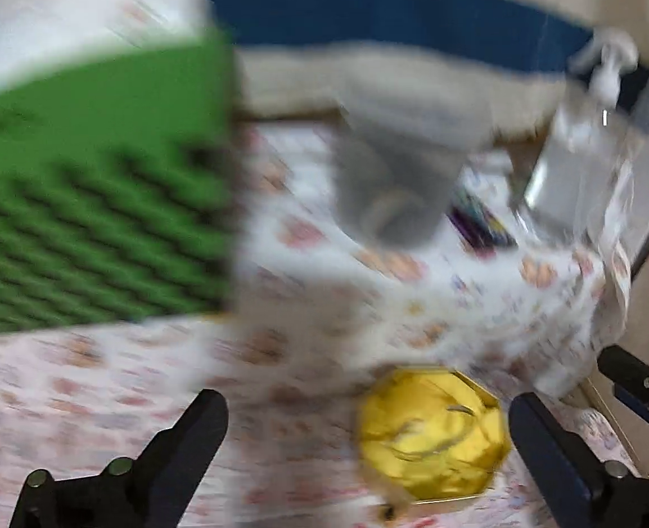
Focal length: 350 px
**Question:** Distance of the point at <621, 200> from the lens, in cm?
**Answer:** Looks like 23.9 centimeters.

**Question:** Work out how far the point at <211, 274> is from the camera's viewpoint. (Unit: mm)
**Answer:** About 153 millimeters from the camera.

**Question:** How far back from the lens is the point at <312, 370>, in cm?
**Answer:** Depth: 25.4 centimeters.

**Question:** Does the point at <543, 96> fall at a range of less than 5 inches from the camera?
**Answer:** No.

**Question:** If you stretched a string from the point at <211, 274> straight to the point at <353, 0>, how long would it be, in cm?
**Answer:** Roughly 19.6 centimeters in a straight line.

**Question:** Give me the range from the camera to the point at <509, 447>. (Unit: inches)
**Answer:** Around 8.2 inches.

